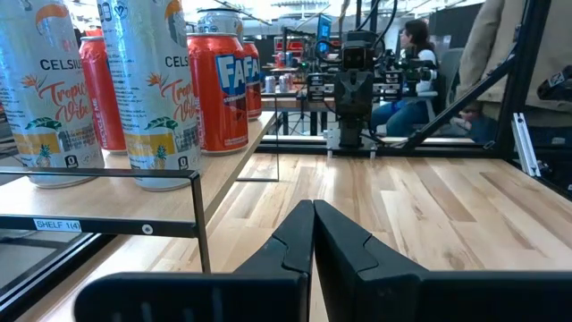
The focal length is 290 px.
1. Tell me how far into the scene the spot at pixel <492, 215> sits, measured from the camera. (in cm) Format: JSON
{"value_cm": 46.4}
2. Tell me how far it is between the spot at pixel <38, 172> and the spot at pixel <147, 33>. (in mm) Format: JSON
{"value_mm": 123}
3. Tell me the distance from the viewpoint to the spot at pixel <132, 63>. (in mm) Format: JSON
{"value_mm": 195}
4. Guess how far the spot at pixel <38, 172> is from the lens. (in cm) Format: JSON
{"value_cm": 20.1}
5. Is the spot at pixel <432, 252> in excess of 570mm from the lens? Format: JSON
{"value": false}
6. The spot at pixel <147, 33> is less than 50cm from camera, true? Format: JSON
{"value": true}
